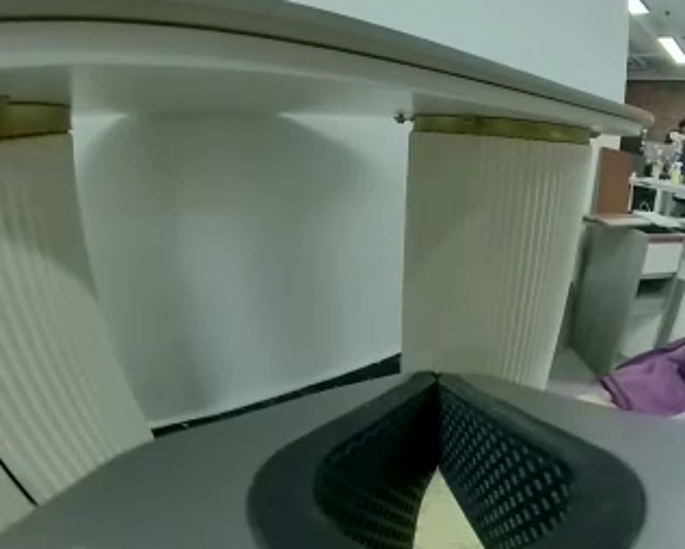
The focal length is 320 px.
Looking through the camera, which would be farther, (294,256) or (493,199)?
(294,256)

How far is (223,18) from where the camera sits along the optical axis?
0.102 meters

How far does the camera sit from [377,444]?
0.289ft

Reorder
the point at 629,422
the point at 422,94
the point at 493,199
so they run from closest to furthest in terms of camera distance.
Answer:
the point at 629,422 → the point at 422,94 → the point at 493,199

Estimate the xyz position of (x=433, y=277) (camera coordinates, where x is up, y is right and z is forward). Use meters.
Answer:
(-0.007, 0.123, 0.440)

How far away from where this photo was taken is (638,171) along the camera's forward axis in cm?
228.8

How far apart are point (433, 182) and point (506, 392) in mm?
341

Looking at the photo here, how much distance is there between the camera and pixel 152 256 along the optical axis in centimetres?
60.4

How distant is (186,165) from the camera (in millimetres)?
568

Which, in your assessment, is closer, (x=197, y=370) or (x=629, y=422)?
(x=629, y=422)

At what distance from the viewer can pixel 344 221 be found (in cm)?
72.7

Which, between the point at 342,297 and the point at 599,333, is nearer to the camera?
the point at 342,297

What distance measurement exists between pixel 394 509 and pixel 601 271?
1.493m

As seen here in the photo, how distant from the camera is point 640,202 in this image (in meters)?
2.529

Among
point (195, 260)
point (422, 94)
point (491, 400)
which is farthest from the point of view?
point (195, 260)

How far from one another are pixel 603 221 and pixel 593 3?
921 mm

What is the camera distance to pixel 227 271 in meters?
0.671

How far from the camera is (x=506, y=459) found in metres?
0.074

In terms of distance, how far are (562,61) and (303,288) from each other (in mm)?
1128

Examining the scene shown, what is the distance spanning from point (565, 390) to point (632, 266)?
23.29 inches

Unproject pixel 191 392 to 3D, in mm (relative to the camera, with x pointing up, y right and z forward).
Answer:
(-263, -340, 734)

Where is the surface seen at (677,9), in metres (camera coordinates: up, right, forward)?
(2.870, 3.527, 1.569)

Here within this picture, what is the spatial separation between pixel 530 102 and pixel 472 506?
0.259 meters
